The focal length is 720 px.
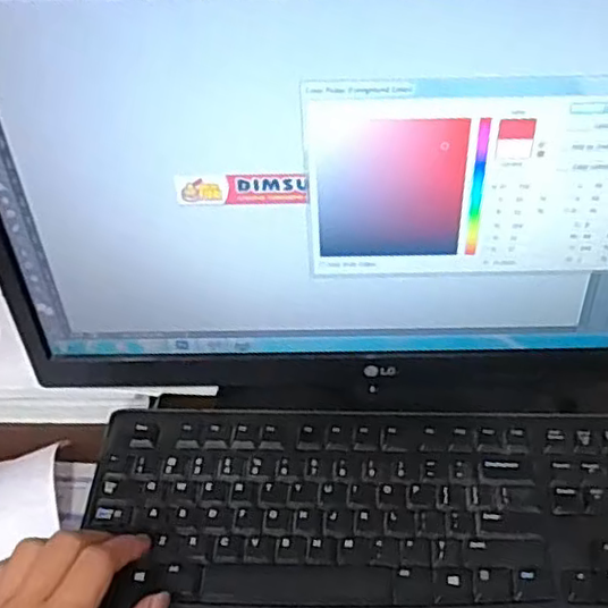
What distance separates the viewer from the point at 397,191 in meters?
0.389

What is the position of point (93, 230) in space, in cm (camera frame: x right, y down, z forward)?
(-11.7, -3.8, 42.4)

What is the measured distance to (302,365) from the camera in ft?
1.792

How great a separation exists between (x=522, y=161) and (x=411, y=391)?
0.731ft

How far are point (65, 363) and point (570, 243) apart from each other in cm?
31.4

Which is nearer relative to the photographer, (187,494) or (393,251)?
(393,251)

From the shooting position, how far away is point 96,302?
0.441 m

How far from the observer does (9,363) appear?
51.6 centimetres

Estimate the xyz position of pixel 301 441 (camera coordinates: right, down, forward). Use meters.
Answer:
(-0.001, 0.095, 0.479)

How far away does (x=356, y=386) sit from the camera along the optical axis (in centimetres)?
54.6

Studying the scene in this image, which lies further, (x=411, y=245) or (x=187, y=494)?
(x=187, y=494)

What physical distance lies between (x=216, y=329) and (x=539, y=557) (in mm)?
242

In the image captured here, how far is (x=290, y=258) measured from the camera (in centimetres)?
44.9

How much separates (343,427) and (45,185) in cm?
23.4

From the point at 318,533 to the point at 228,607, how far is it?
6.9cm

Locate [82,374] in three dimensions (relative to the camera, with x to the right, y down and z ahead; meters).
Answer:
(-0.143, 0.049, 0.474)

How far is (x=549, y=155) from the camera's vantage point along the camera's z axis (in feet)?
1.221

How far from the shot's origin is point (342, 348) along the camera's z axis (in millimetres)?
458

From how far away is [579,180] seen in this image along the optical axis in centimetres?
38.0

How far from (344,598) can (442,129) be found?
0.264 metres
